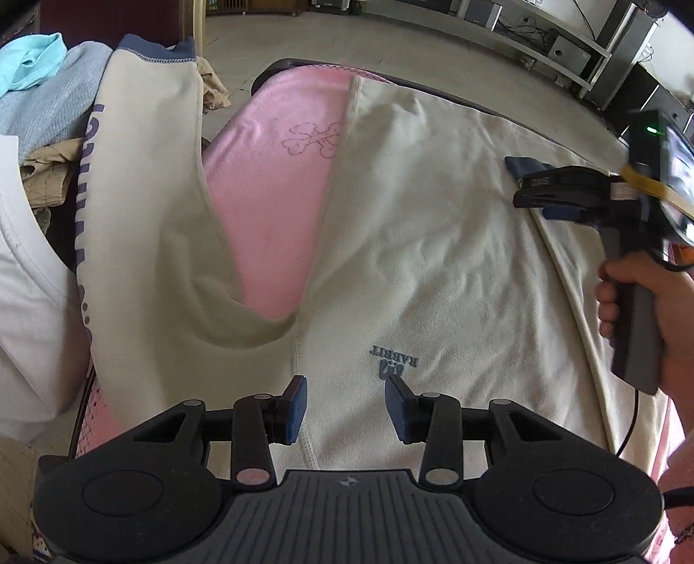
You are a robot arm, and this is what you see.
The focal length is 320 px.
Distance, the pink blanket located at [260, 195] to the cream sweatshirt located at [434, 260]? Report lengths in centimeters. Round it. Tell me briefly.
About 15 cm.
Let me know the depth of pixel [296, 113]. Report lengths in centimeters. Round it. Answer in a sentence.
Its depth is about 30 cm.
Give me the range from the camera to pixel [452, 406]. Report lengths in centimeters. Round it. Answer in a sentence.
Its depth is about 9 cm.
